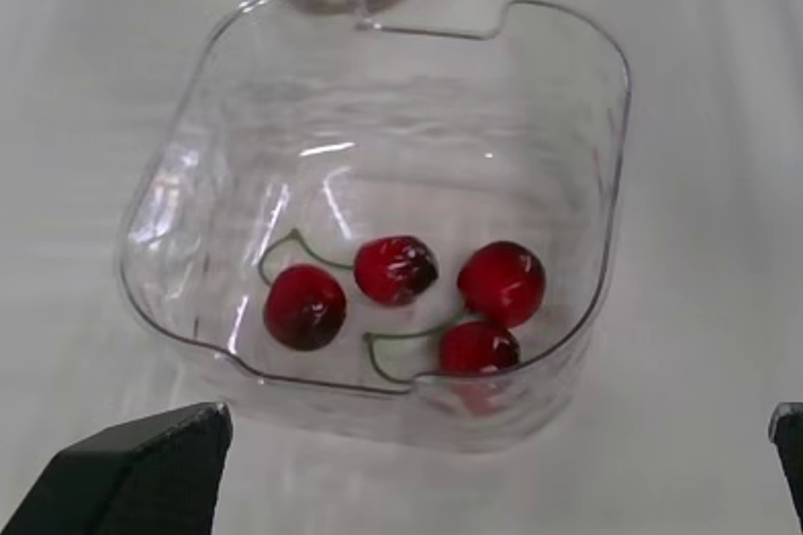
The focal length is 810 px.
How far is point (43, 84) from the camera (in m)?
0.387
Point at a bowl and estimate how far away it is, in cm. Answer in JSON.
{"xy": [334, 129], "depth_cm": 35.8}
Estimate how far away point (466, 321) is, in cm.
29.1
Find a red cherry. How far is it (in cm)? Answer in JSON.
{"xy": [307, 299], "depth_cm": 29.7}
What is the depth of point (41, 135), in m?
0.372
